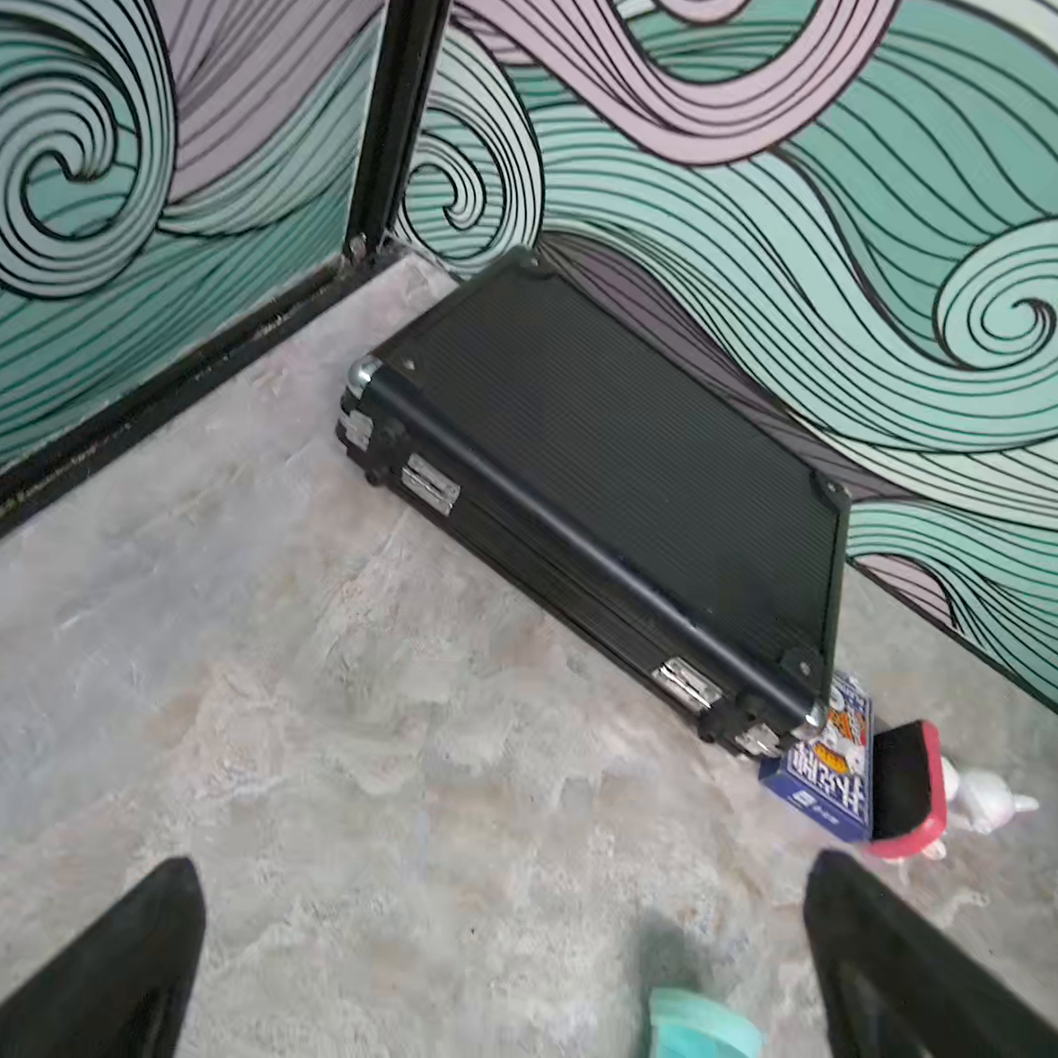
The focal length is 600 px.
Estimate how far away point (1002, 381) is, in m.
0.418
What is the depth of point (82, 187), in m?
0.276
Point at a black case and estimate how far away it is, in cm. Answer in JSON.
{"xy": [541, 432], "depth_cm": 33.3}
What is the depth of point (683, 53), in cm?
38.2
